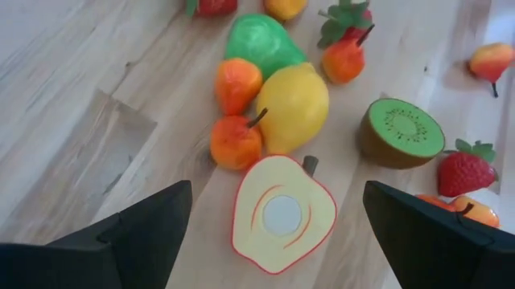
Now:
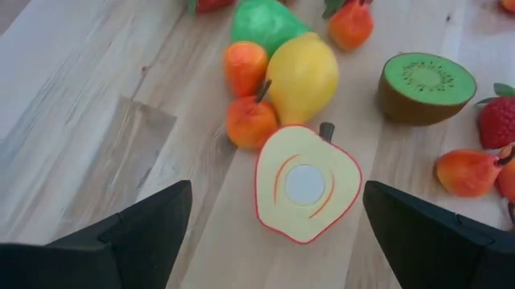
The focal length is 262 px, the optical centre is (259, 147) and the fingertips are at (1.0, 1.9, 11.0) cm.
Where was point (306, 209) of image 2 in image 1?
[281, 239]
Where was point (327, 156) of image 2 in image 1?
[307, 190]
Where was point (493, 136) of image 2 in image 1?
[449, 185]
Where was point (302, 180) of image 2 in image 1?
[281, 211]
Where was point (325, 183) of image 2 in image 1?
[302, 216]
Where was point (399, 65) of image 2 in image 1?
[383, 109]
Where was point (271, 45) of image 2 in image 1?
[267, 66]
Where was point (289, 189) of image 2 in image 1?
[266, 218]
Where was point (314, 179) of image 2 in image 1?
[292, 211]
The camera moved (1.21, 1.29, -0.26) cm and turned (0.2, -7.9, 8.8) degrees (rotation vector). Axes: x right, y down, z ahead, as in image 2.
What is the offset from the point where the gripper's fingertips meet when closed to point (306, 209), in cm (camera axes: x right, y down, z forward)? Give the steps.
Match in image 1: (281, 239)
Lens distortion: small
With the camera's turn undone = (281, 239) rotated by (-0.2, 7.9, -8.8) degrees = (332, 235)
Disparity in x = 332 − 306 = 26 px
Pixels from centre = 332 − 259 = 73 px
Depth = (focal length × move right − pixels from centre × move ahead) / disparity = (262 × 1.21 − 73 × (-0.26)) / 26 = (317.02 − (-18.98)) / 26 = 336 / 26 = 12.9 cm
Right of the camera = (x − centre x) × depth / focal length = (306 − 259) × 12.9 / 262 = 2.3 cm
Down from the camera = (y − centre y) × depth / focal length = (209 − 147) × 12.9 / 262 = 3.1 cm
From the fingertips = (right, down, depth) − fingertips = (2.3, 3.1, 12.9) − (1.0, 1.9, 11.0) = (1.3, 1.2, 1.9) cm
Between the fingers? maybe
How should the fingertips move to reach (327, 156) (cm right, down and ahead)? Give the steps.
Match in image 1: (307, 190)
Lens distortion: small
With the camera's turn undone = (307, 190) rotated by (-0.2, 7.9, -8.8) degrees = (352, 182)
Disparity in y = 182 − 156 = 26 px
Pixels from centre = 182 − 147 = 35 px
Depth = (focal length × move down − pixels from centre × move ahead) / disparity = (262 × 1.29 − 35 × (-0.26)) / 26 = (337.98 − (-9.1)) / 26 = 347.08 / 26 = 13.3 cm
Right of the camera = (x − centre x) × depth / focal length = (327 − 259) × 13.3 / 262 = 3.5 cm
Down from the camera = (y − centre y) × depth / focal length = (156 − 147) × 13.3 / 262 = 0.5 cm
From the fingertips = (right, down, depth) − fingertips = (3.5, 0.5, 13.3) − (1.0, 1.9, 11.0) = (2.5, -1.4, 2.3) cm
Between the fingers? no
